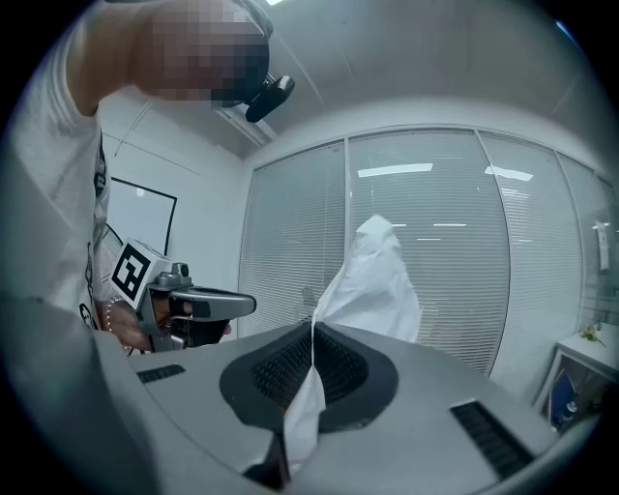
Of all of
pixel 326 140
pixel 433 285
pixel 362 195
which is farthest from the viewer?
pixel 326 140

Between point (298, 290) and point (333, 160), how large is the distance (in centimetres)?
114.1

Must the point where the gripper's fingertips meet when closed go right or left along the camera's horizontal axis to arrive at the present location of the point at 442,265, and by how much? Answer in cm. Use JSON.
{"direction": "right", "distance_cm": 80.0}

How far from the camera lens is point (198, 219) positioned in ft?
4.304

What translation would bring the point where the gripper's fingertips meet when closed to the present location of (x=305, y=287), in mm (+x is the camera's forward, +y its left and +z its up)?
(986, 39, -259)

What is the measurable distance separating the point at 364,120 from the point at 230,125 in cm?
173.1

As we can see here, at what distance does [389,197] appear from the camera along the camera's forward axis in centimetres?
91.4

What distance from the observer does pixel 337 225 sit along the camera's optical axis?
3.470 feet

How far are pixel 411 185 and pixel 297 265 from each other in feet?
3.392

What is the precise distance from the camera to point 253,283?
1347 mm

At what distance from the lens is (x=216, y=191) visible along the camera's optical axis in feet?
4.780

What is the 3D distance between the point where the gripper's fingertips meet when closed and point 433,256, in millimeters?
984

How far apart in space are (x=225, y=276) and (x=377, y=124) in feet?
7.129

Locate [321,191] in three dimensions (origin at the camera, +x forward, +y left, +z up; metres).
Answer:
(1.160, -0.086, 0.454)

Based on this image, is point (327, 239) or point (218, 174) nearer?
point (327, 239)

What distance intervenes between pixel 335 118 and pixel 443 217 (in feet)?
4.470

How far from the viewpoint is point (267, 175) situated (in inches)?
59.06

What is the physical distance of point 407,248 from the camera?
819mm

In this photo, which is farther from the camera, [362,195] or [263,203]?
[263,203]

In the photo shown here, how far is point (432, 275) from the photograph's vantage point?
72.5 centimetres

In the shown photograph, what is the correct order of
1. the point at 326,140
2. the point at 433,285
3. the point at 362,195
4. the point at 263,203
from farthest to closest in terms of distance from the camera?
1. the point at 263,203
2. the point at 326,140
3. the point at 362,195
4. the point at 433,285

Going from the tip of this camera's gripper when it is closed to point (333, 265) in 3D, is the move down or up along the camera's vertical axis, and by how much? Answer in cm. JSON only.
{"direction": "down", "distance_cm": 7.9}

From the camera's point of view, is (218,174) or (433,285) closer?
(433,285)

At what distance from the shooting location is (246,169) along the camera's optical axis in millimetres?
1697

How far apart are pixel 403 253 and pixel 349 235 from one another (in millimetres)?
377

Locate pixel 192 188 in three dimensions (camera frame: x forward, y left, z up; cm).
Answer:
(124.5, 125.9, 62.8)

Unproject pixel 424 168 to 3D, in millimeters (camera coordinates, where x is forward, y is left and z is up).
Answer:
(815, -805, 558)
